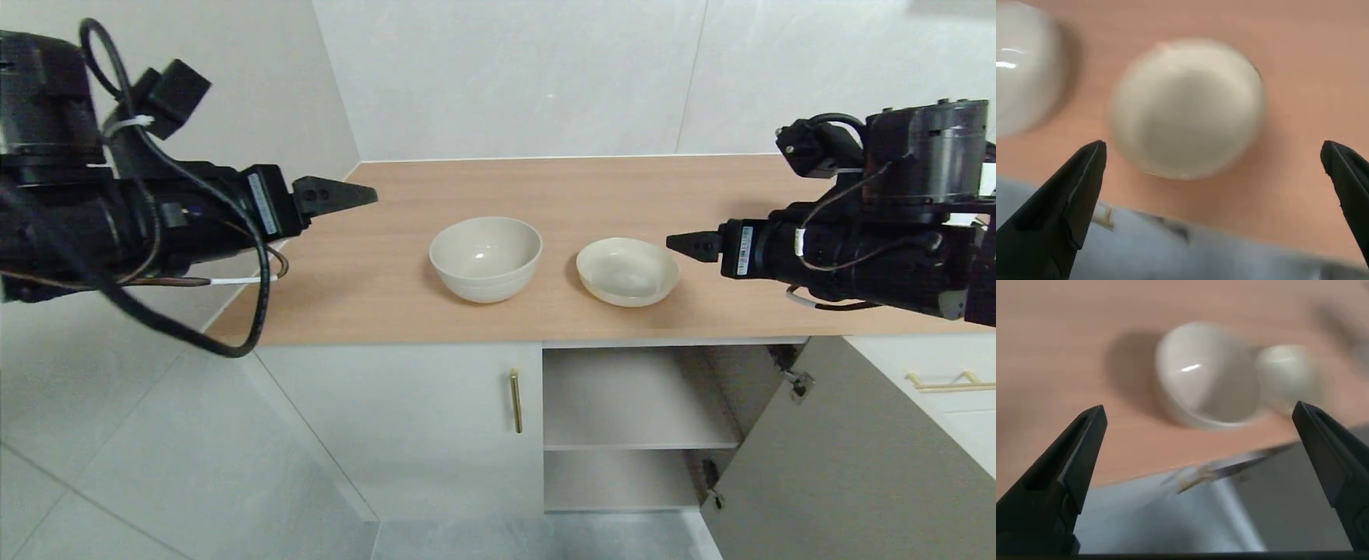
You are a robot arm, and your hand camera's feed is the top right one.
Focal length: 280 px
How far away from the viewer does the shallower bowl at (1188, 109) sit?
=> roughly 27.0 cm
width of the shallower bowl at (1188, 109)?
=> roughly 14.3 cm
